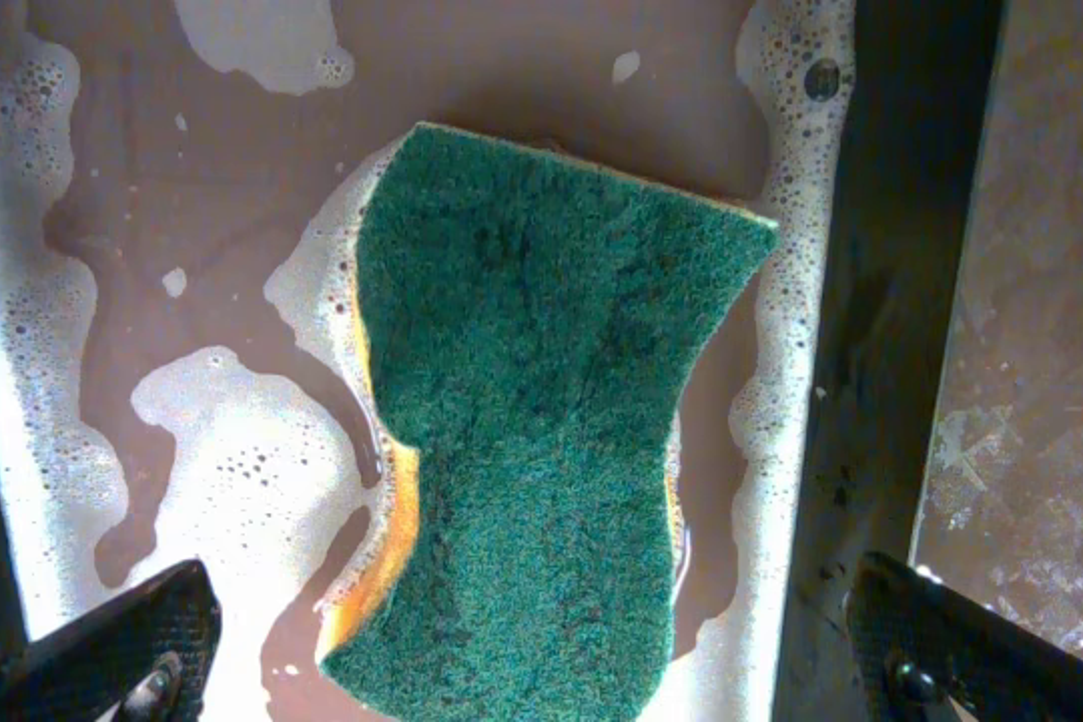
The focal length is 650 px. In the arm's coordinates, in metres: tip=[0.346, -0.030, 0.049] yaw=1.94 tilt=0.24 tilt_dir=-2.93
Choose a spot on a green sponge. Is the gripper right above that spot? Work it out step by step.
Green sponge: pixel (536, 362)
Spot straight below the gripper: (528, 518)
Error right in the image: about 0.002 m
Error up in the image: about 0.029 m
Image right, in the arm's axes = (cos(yaw), sin(yaw)) = (cos(1.94), sin(1.94)) = (-0.361, 0.933)
Image up, in the arm's axes = (-sin(yaw), cos(yaw)) = (-0.933, -0.361)
Move = error right * image right + error up * image up = 0.002 * (-0.361, 0.933) + 0.029 * (-0.933, -0.361) = (-0.028, -0.009) m
Goal = tip + move = (0.346, -0.030) + (-0.028, -0.009) = (0.318, -0.039) m
Length of the move = sqrt((-0.028)^2 + (-0.009)^2) = 0.029 m
Lined up (within 0.02 m)? 0.029 >= 0.02, so no
